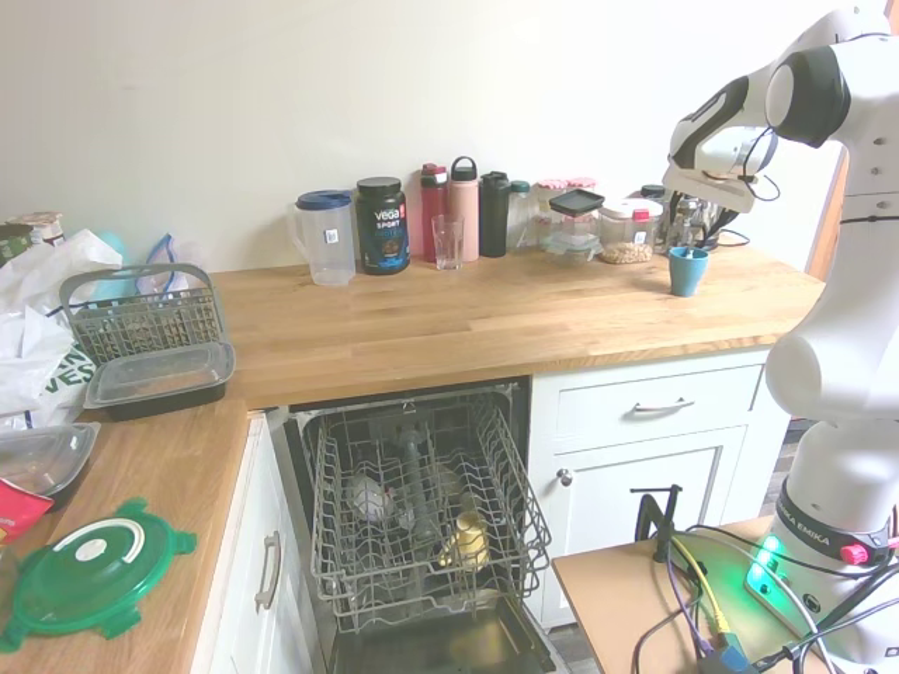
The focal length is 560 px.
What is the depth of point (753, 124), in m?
0.851
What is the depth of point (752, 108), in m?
0.830
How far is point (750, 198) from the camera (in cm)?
114.8
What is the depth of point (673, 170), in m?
1.201
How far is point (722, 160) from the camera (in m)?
1.008
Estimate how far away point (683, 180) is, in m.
1.204
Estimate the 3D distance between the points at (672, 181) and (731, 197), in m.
0.124
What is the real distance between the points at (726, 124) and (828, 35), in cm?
20.7
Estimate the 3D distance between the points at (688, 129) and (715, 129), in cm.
7.8
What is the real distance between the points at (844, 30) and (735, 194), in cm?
51.3
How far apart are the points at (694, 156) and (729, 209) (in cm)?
25.6
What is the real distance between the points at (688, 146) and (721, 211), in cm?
28.9
